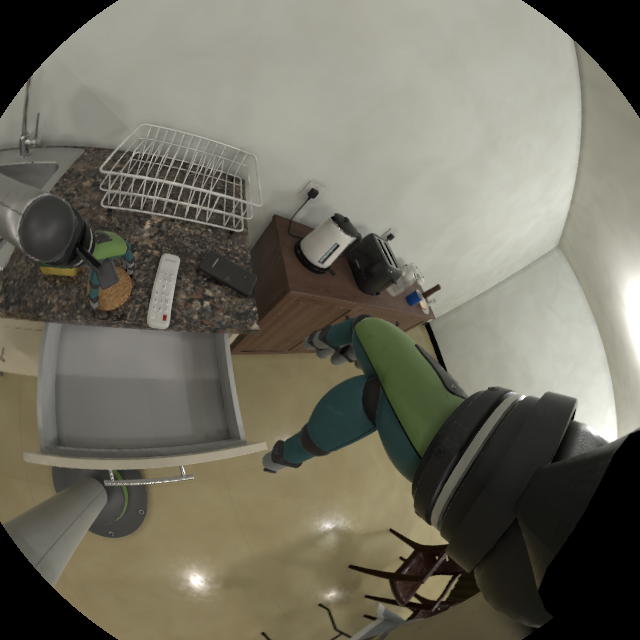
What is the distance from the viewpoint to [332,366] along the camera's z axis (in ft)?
6.120

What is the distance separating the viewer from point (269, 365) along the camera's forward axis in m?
1.499

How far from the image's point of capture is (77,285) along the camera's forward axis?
0.828ft

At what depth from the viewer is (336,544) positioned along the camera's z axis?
3.511 feet

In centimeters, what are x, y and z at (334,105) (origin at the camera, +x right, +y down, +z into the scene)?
(4.8, -71.2, 51.8)

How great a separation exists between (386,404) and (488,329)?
3.715 meters

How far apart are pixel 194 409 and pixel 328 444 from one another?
477mm

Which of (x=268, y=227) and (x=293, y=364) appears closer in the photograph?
(x=268, y=227)

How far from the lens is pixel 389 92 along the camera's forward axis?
1.561 feet

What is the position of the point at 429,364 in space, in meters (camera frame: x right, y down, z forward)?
(0.049, 0.020, 0.092)

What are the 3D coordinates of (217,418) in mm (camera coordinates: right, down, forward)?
(-245, 236, 473)

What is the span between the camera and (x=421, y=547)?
38.76 inches

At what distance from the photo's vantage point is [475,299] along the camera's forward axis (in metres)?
2.984

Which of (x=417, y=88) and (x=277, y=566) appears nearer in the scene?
(x=417, y=88)

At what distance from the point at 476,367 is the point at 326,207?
3317mm

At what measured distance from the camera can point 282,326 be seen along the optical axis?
109.9cm

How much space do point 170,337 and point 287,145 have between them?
2.387 feet

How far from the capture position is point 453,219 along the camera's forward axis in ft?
3.978

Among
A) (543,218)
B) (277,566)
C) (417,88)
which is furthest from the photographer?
(543,218)

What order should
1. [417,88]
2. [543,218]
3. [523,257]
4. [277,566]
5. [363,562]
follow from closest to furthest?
[417,88], [277,566], [363,562], [543,218], [523,257]

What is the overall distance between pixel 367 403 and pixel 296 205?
1000 millimetres

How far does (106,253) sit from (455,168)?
1.338m

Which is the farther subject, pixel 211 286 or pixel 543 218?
pixel 543 218
